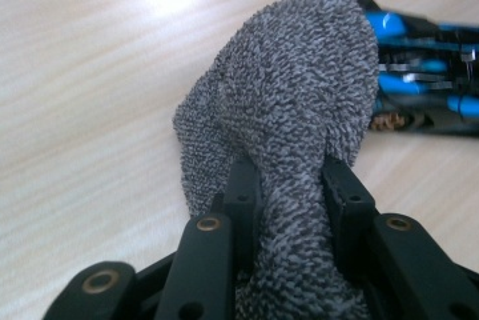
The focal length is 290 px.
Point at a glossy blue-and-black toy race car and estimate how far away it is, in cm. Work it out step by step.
Position in the image: (461, 71)
Opposite edges: (446, 133), (455, 25)
Size in pixels = sqrt((455 - 446)^2 + (133 - 25)^2) = 108 px
Real size ≈ 6.0 cm
Depth = focal length * real size / size in pixels = 290 * 6.0 / 108 = 16.1 cm
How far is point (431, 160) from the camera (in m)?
0.160
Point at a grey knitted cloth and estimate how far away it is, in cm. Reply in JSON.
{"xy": [276, 107], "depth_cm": 8.1}
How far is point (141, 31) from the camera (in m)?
0.173
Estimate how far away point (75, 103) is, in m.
0.151
